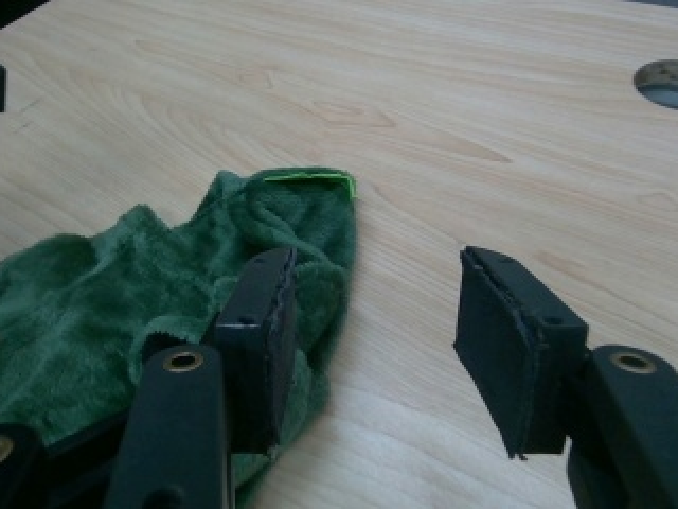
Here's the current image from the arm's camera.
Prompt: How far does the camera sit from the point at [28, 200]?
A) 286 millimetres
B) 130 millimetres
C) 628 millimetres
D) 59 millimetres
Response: A

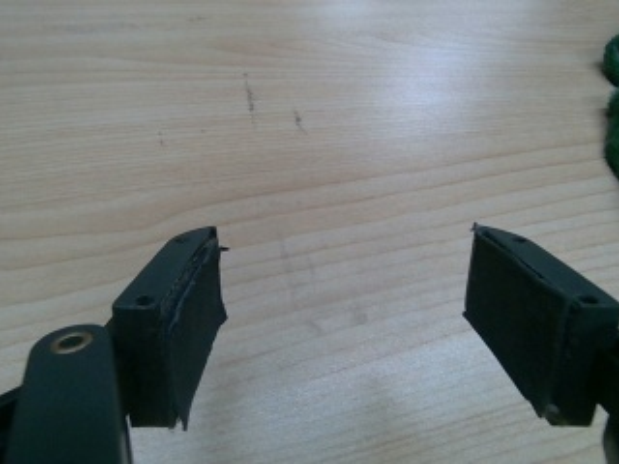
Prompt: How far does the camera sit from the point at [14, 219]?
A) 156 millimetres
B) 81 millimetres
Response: A

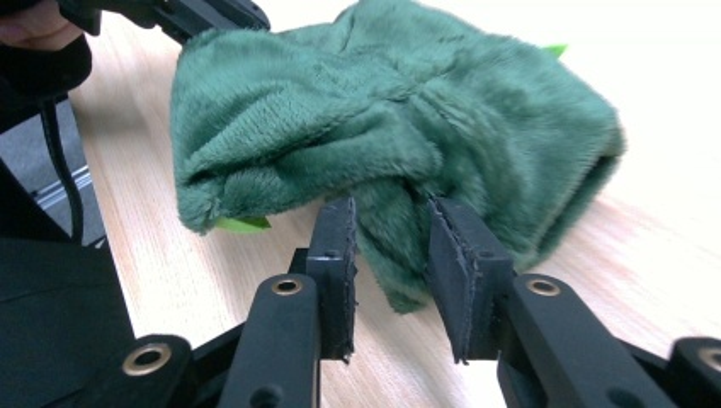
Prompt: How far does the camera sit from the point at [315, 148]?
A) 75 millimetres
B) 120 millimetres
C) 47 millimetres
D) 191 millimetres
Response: B

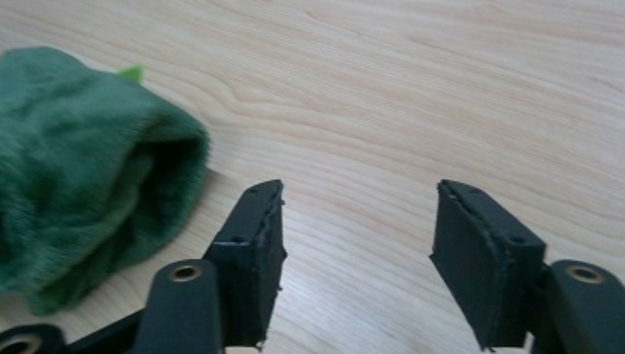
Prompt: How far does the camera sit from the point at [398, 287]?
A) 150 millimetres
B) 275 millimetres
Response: A

